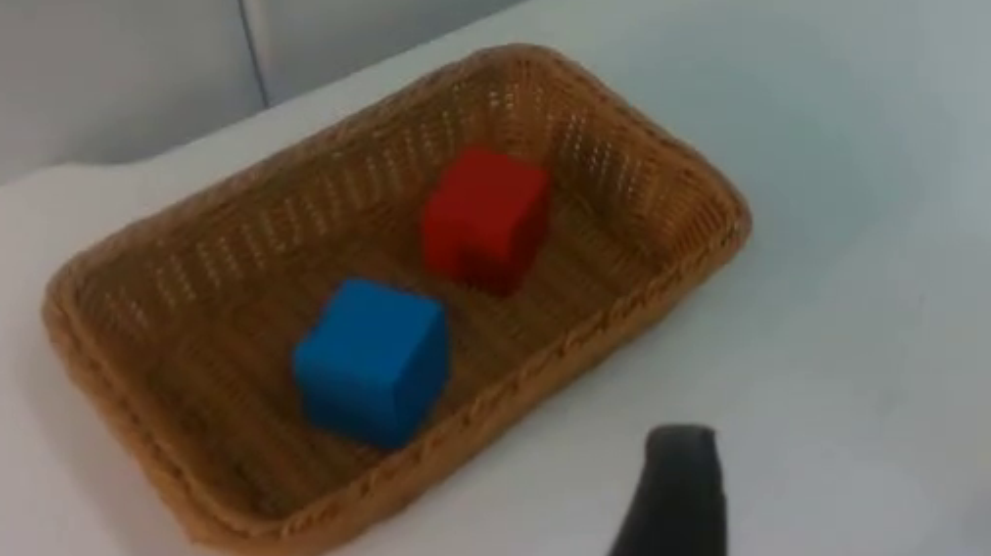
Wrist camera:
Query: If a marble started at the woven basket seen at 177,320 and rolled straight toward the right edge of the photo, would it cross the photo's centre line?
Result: yes
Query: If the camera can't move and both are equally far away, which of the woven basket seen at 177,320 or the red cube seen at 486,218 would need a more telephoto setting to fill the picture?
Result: the red cube
